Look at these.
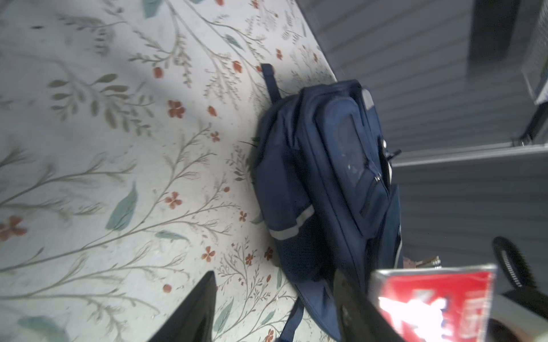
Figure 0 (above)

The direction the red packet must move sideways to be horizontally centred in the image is left.
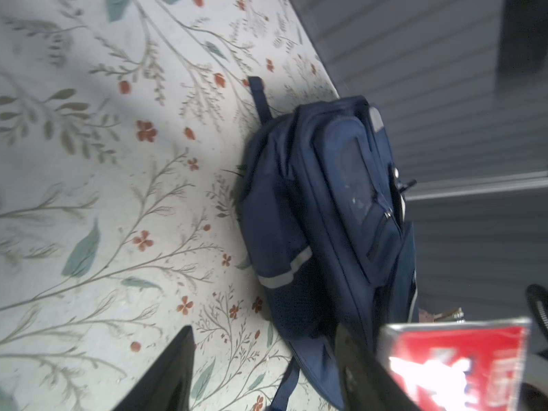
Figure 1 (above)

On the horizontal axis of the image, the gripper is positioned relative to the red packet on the left.
